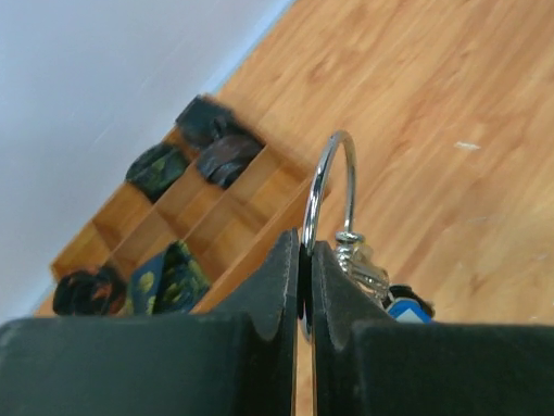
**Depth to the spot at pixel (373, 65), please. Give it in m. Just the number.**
0.576

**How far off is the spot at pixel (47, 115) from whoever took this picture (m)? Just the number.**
0.591

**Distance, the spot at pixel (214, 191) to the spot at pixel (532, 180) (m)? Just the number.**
0.402

